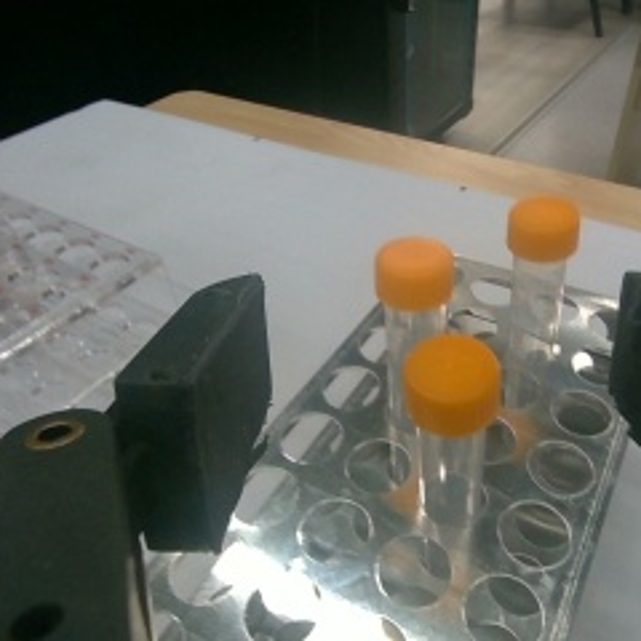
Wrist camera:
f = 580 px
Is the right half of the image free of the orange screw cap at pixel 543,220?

no

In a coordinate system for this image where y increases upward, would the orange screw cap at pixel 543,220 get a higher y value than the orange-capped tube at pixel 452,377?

yes

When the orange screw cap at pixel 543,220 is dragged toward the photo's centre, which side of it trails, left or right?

right

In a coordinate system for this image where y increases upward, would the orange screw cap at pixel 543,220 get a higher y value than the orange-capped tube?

yes

